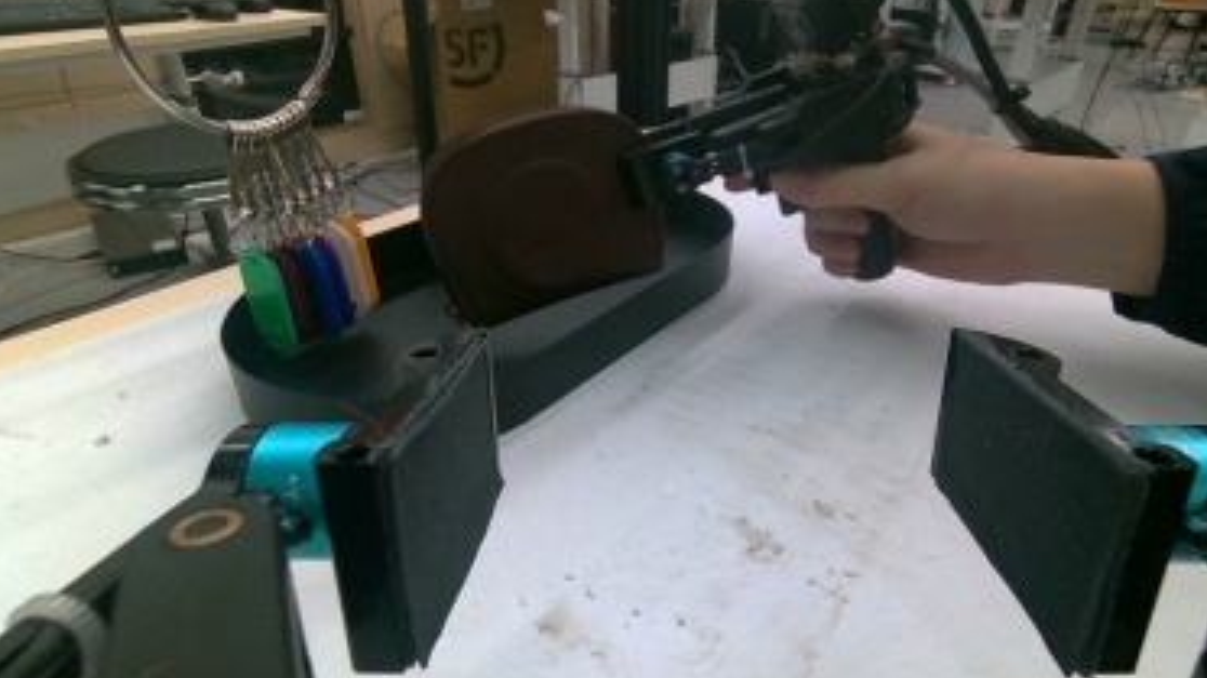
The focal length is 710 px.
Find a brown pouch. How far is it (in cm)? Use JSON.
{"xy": [536, 228], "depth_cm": 31.2}
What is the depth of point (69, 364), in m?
0.33
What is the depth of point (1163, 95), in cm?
347.6
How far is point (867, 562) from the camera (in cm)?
23.7
